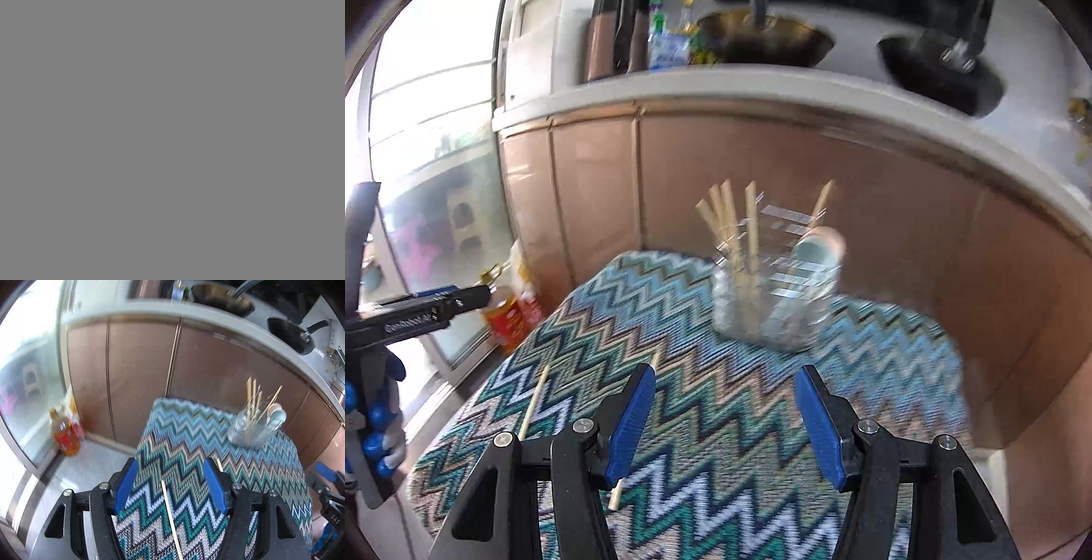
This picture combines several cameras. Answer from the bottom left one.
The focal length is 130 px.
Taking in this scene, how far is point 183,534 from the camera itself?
0.562 feet

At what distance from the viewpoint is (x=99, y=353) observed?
1.346 feet

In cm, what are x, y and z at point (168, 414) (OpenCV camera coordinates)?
(-0.7, -3.2, 39.8)

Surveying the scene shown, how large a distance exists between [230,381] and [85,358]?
23.14 inches

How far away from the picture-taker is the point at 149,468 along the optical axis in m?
0.26

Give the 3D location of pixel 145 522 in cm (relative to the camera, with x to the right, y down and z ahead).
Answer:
(-4.4, 16.7, 18.0)

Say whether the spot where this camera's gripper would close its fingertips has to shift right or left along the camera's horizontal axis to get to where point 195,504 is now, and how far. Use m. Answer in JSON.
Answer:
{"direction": "right", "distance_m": 0.047}

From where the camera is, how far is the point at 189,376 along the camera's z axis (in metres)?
0.42

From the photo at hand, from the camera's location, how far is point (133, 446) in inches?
29.18

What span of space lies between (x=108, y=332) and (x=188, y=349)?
297mm

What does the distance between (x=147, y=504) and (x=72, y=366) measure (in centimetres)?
65.6

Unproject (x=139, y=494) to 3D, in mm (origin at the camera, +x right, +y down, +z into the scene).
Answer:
(-59, 128, 218)

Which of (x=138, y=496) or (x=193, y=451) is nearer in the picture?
(x=138, y=496)

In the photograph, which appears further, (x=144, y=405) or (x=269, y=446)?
(x=144, y=405)

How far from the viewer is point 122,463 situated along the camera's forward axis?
2.474 ft

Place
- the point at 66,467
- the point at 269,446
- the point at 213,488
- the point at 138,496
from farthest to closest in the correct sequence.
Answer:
the point at 66,467 > the point at 269,446 > the point at 138,496 > the point at 213,488

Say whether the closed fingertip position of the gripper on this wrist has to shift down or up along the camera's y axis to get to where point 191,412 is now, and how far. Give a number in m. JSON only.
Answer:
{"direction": "up", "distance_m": 0.077}

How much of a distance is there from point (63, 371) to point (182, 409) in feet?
2.60

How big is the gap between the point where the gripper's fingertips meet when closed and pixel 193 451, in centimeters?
19.3

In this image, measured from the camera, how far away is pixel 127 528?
16.3 cm

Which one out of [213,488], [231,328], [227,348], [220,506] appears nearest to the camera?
[220,506]

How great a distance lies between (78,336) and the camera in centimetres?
35.9

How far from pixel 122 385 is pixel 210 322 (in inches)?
15.58

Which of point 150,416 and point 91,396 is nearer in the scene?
point 150,416

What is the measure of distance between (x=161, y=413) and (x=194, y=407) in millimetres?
129

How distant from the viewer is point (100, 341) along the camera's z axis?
37.6cm

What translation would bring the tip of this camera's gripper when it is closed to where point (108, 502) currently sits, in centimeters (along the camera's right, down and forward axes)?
(-3.5, 1.0, -7.0)
